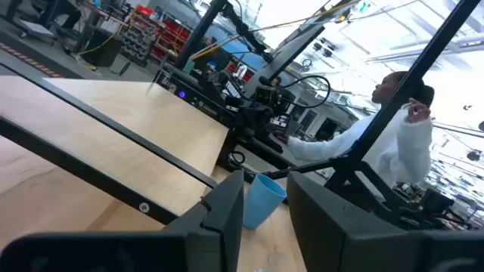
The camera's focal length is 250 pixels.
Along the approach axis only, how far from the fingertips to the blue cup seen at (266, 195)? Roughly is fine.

Approx. 11 in.

